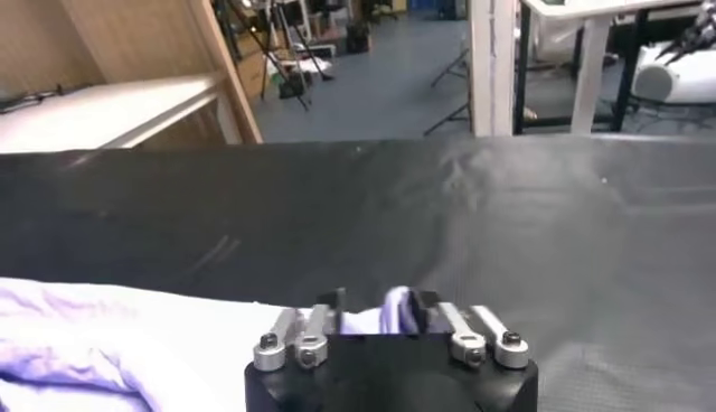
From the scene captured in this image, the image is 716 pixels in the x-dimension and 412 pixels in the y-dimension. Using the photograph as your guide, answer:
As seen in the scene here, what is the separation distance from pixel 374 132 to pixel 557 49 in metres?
1.797

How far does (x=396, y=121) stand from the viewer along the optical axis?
8.939 ft

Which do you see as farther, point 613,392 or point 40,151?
point 40,151

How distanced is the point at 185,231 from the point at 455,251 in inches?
11.76

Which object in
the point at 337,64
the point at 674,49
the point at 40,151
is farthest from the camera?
the point at 337,64

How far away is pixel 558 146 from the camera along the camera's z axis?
1.385ft

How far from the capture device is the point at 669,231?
0.948 feet

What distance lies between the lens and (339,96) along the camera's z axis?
11.371 ft

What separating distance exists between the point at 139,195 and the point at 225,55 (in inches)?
27.74

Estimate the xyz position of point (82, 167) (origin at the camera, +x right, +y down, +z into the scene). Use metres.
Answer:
(-0.494, -0.079, 0.647)

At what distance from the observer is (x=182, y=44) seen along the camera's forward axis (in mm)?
1438

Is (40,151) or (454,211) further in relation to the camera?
(40,151)

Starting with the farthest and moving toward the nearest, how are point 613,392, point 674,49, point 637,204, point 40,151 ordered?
point 674,49, point 40,151, point 637,204, point 613,392

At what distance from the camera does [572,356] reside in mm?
221

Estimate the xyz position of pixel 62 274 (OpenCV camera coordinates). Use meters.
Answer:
(-0.318, 0.067, 0.388)

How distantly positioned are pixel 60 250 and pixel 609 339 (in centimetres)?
54.8

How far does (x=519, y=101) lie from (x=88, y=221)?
211.9 centimetres

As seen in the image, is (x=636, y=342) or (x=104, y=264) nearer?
(x=636, y=342)

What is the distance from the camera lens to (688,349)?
21.2cm

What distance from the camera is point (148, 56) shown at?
1485mm

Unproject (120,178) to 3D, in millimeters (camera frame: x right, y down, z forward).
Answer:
(-376, -52, 573)

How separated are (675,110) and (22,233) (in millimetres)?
2830

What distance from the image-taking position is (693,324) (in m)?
0.224
